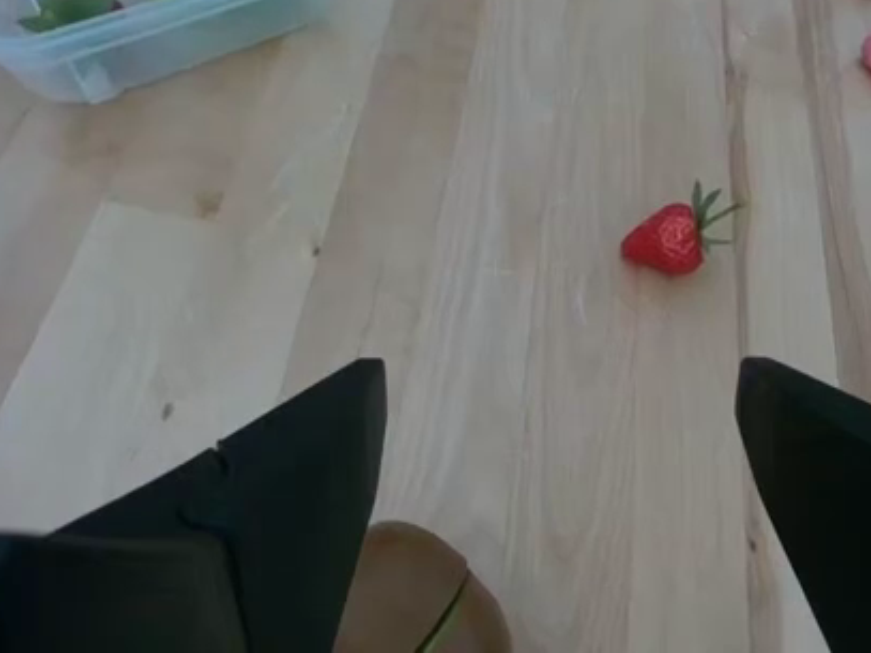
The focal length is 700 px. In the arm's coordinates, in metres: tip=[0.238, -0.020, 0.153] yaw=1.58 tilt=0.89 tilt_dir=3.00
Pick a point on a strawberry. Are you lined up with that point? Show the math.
Strawberry: pixel (664, 245)
Going straight down, the gripper lands at: (456, 555)
Gap right in the picture ≈ 0.082 m
Gap up in the picture ≈ 0.124 m
Picture right, in the arm's axes = (cos(yaw), sin(yaw)) = (cos(1.58), sin(1.58)) = (-0.009, 1.000)
Picture up, in the arm's axes = (-sin(yaw), cos(yaw)) = (-1.000, -0.009)
Move = gap right × picture right + gap up × picture up = 0.082 × (-0.009, 1.000) + 0.124 × (-1.000, -0.009) = (-0.125, 0.081) m
New position = tip + move = (0.238, -0.020) + (-0.125, 0.081) = (0.113, 0.061) m
Distance to move = √((-0.125)² + 0.081²) = 0.149 m
Lined up (within 0.02 m)? 0.149 ≥ 0.02, so no
